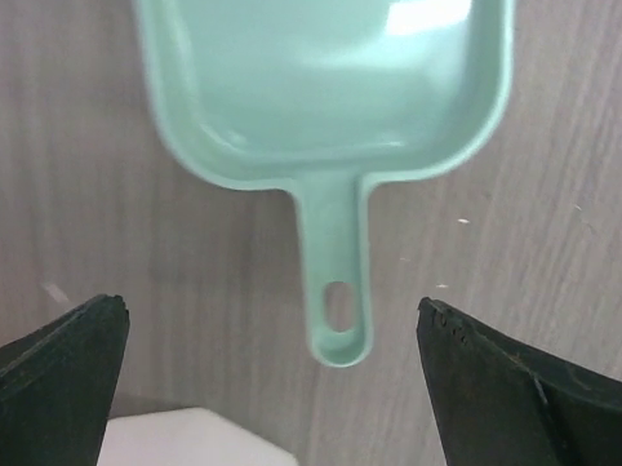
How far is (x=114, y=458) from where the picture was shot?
0.253m

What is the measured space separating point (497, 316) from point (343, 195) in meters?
0.108

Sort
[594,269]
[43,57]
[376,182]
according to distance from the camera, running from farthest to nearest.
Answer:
[594,269] → [43,57] → [376,182]

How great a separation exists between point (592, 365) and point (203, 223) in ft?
0.689

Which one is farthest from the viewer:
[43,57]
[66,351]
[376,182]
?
[43,57]

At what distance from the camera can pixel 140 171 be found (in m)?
0.241

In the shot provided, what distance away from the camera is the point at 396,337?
0.868ft

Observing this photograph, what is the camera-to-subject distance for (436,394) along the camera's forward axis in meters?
0.132

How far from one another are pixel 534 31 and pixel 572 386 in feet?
0.563

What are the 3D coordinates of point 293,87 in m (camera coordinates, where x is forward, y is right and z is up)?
(0.222, -0.008, 0.063)

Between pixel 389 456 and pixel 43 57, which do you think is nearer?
pixel 43 57

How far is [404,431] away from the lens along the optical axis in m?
0.286

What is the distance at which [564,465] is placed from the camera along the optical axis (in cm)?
7.4

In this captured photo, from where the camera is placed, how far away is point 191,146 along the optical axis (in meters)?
0.214

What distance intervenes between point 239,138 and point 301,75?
3.9 centimetres

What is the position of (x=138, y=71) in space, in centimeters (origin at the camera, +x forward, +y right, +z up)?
(22.4, -7.7, 7.2)

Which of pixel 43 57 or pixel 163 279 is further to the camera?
pixel 163 279

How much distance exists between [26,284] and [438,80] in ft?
0.770

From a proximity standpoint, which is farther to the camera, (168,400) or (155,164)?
(168,400)

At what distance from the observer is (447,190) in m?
0.235

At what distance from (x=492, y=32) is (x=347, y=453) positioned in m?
0.233

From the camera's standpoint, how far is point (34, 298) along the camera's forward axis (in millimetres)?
271

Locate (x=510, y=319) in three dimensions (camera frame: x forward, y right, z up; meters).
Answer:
(0.256, 0.099, -0.043)
